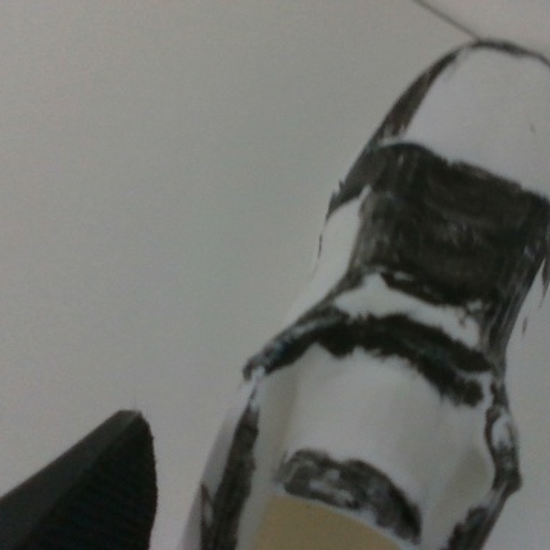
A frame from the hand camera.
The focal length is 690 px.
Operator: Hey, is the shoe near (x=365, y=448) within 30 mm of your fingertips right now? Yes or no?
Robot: Yes
